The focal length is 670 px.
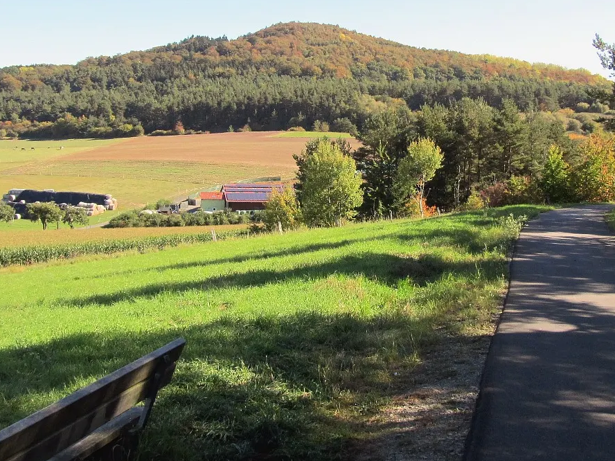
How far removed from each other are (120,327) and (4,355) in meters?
1.55

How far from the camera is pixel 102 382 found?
3.76 meters

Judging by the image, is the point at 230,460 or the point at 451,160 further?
the point at 451,160

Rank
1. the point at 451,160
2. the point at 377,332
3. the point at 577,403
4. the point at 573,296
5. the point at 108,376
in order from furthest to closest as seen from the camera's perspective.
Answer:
1. the point at 451,160
2. the point at 573,296
3. the point at 377,332
4. the point at 577,403
5. the point at 108,376

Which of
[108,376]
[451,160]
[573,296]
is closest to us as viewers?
[108,376]

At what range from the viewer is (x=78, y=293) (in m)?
16.1

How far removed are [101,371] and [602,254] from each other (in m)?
12.3

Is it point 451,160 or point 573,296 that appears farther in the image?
point 451,160

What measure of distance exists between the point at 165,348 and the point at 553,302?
23.8 ft

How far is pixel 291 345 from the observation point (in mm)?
7973

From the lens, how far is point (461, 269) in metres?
13.1

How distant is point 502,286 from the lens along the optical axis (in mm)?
11456

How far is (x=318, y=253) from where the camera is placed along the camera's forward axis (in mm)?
17406

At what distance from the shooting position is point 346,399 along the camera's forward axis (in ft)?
20.9

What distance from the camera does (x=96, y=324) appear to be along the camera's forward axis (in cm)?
1011

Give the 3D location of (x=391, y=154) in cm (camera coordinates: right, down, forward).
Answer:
(913, -830, 7267)

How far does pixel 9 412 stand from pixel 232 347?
237 centimetres

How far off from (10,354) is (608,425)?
692 centimetres

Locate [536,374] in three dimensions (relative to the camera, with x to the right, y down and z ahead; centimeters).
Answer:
(222, 139, 667)

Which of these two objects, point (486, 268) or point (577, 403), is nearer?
point (577, 403)

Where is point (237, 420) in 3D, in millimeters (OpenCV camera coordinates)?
(-569, 1525, 5562)

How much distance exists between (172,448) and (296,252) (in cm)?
1504

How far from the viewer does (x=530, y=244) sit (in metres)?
17.2
